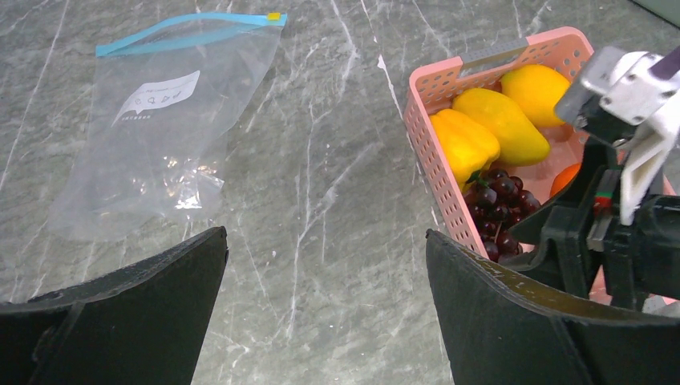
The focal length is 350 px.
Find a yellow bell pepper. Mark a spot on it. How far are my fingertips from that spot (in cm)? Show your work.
Where the fingertips would meet: at (324, 235), depth ≈ 14.9 cm
Yellow bell pepper: at (466, 156), depth ≈ 35.4 cm
Ahead = object depth - fingertip depth = 35.4 - 14.9 = 20.5 cm
Right of the fingertips ≈ 13.7 cm
Down from the fingertips ≈ -5.7 cm
Distance = sqrt(ahead^2 + right^2 + down^2) = sqrt(20.5^2 + 13.7^2 + (-5.7)^2) = 25.3 cm
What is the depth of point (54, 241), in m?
0.39
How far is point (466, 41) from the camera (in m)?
0.47
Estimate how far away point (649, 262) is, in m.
0.18
